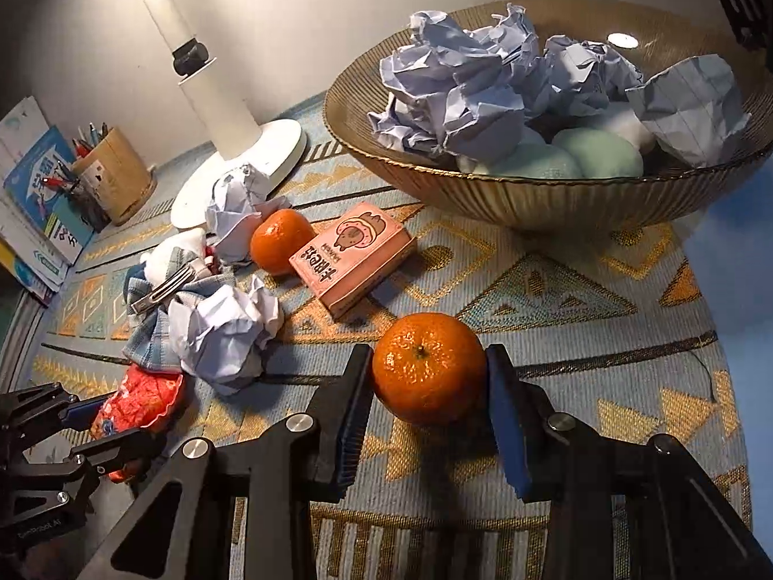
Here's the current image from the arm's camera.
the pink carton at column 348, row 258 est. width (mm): 53
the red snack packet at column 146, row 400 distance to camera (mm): 143
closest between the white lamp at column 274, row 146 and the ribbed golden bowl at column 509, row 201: ribbed golden bowl
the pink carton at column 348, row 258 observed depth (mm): 171
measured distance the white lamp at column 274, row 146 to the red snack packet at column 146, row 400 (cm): 24.0
